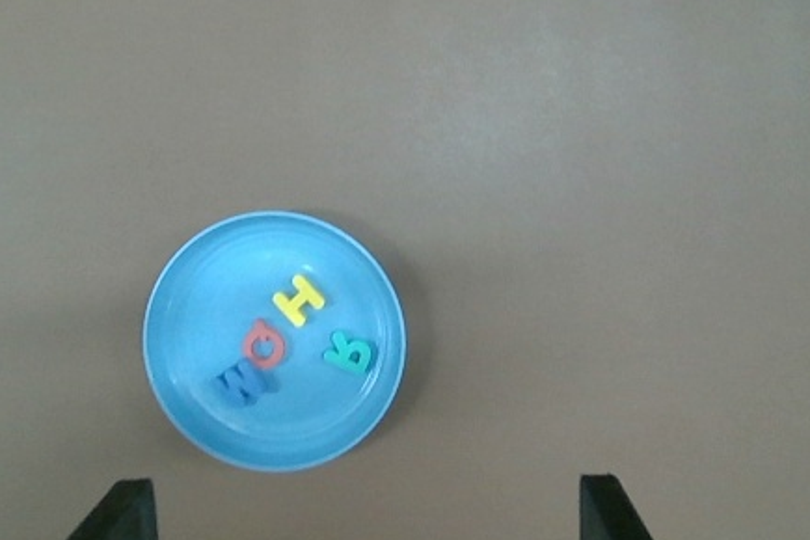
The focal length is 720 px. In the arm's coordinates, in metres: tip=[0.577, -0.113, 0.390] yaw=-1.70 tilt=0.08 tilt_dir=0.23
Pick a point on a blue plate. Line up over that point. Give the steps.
Blue plate: pixel (274, 324)
Spot straight below the gripper: (412, 278)
Offset right in the picture ≈ -0.106 m
Offset up in the picture ≈ -0.035 m
Picture right, in the arm's axes = (cos(yaw), sin(yaw)) = (cos(-1.70), sin(-1.70)) = (-0.129, -0.992)
Picture up, in the arm's axes = (-sin(yaw), cos(yaw)) = (0.992, -0.129)
Move = offset right × picture right + offset up × picture up = -0.106 × (-0.129, -0.992) + (-0.035) × (0.992, -0.129) = (-0.021, 0.110) m
Goal = tip + move = (0.577, -0.113) + (-0.021, 0.110) = (0.556, -0.003) m
Length of the move = √((-0.021)² + 0.110²) = 0.112 m
Lined up before moving (within 0.02 m)? 0.112 ≥ 0.02, so no
